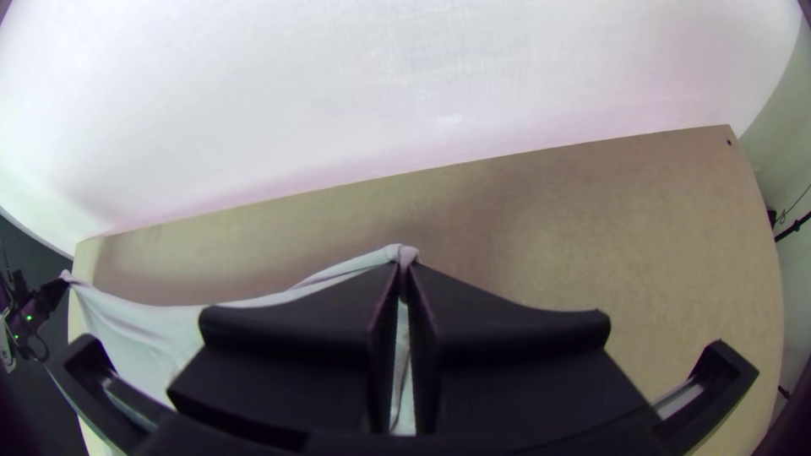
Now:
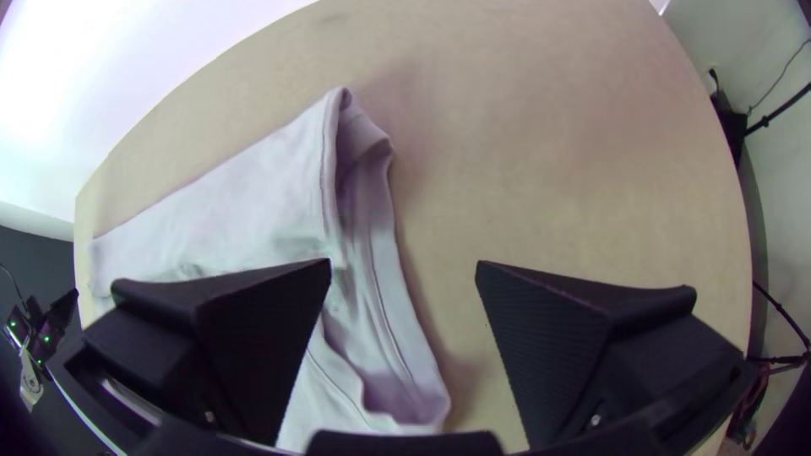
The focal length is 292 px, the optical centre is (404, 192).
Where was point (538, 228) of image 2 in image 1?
out of view
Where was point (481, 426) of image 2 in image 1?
out of view
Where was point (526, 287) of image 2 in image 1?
on the gripper
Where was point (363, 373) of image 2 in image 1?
out of view
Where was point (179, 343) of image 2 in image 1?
on the gripper
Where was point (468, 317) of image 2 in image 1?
out of view
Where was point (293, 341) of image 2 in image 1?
on the gripper
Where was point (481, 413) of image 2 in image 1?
out of view
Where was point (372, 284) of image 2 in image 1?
out of view
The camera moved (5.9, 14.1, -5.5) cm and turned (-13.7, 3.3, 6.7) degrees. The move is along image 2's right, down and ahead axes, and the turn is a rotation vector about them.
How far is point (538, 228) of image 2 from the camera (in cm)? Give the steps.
Match in image 1: out of view, so can't triangulate
Depth ≈ 15.5 cm
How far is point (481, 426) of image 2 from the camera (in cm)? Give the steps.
Match in image 1: out of view, so can't triangulate
Depth ≈ 13.5 cm
